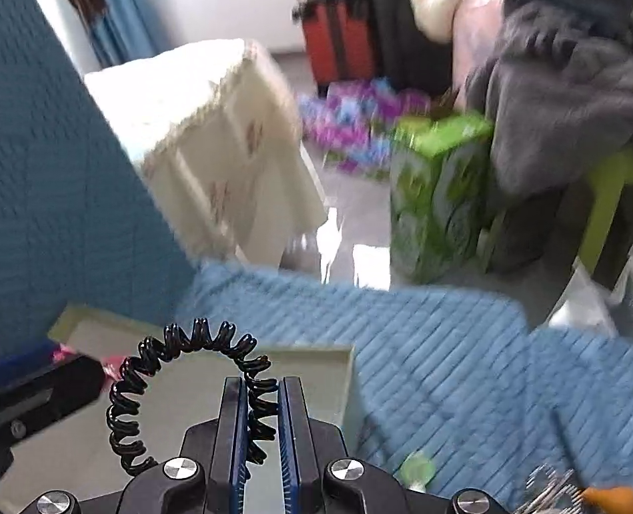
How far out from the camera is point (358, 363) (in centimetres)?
34.2

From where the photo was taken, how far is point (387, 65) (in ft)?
4.321

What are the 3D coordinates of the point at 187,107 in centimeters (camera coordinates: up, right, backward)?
(20.2, -16.6, -50.3)

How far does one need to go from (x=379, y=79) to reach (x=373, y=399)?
1335 mm

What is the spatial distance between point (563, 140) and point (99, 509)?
0.623 metres

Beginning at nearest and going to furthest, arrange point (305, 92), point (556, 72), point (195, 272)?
point (195, 272), point (556, 72), point (305, 92)

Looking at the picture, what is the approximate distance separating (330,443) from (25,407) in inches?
3.50

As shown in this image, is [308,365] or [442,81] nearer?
[308,365]

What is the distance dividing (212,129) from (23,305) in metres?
0.364

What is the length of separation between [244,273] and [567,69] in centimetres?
54.7

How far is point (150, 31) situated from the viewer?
1.959 meters

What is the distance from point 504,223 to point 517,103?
0.896 feet

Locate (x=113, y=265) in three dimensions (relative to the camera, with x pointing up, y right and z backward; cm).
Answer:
(-0.6, -18.5, -34.4)

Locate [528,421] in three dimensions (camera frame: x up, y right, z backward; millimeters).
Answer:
(-123, 171, -272)

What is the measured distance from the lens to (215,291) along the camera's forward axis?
0.428 meters

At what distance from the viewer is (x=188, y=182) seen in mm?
489

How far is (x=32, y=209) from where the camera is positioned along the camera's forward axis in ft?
0.862

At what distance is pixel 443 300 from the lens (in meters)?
0.373

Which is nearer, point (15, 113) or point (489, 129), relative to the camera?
point (15, 113)

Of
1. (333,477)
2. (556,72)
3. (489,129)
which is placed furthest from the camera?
(489,129)

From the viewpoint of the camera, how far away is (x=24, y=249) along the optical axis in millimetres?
258

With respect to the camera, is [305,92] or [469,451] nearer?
[469,451]

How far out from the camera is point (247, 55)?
25.21 inches
